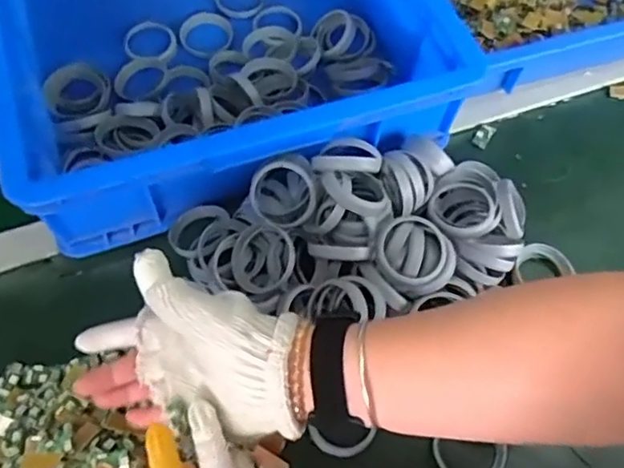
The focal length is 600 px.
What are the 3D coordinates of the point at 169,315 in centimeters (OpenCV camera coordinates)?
(-8.9, 5.1, 37.8)

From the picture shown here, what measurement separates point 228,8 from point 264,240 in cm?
36.7

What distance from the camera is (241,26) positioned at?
0.715m

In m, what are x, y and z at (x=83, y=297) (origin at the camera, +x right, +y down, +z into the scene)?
(-0.209, 0.058, 0.552)

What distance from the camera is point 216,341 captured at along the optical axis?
1.193 ft

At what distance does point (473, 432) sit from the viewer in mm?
338

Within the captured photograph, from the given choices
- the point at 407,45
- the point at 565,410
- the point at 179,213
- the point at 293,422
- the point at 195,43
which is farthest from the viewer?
the point at 195,43

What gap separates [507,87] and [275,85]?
0.849 feet

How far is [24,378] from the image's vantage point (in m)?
0.530

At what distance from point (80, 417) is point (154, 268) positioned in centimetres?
17.9

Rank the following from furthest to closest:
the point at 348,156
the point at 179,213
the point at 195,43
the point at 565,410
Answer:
the point at 195,43, the point at 179,213, the point at 348,156, the point at 565,410

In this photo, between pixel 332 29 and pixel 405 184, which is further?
pixel 332 29

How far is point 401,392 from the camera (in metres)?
0.340

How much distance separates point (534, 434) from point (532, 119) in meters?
0.443

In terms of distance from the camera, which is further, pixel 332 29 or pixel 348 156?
pixel 332 29

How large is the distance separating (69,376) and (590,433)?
16.37 inches

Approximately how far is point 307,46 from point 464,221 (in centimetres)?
28.0

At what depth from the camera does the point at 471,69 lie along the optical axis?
0.548 meters

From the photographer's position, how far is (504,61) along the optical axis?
0.606 meters

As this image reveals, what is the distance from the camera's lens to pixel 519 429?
323 millimetres

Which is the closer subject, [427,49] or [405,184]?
[405,184]

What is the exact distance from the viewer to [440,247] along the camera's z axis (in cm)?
51.3

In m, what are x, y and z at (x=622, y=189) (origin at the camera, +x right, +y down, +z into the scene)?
(0.335, -0.048, 0.651)
